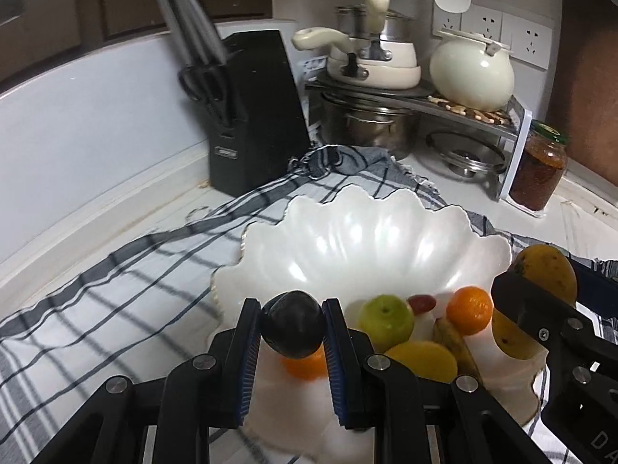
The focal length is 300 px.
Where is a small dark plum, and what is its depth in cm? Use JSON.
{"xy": [292, 322], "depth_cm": 10.6}
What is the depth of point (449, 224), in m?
0.289
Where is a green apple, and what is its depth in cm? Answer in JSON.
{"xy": [385, 318], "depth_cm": 21.1}
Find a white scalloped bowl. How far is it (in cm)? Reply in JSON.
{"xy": [356, 247], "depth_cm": 31.4}
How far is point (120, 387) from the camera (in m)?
0.063
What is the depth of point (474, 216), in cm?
35.6
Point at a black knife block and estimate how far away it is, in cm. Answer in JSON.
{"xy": [250, 154], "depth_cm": 38.7}
